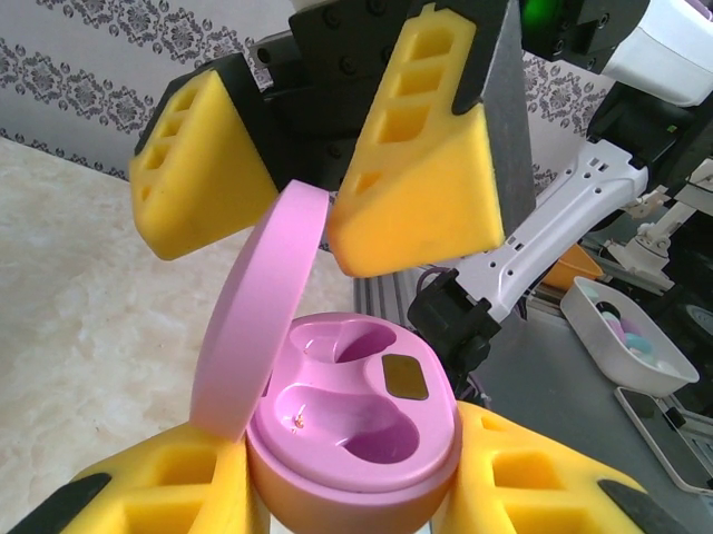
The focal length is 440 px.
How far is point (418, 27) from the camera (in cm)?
10.3
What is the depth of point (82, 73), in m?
0.629
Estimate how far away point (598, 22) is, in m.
0.205
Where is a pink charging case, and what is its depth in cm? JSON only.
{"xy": [340, 397], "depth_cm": 8.3}
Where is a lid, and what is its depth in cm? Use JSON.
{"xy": [256, 306], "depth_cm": 6.5}
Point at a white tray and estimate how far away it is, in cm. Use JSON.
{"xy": [622, 367], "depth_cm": 70.4}
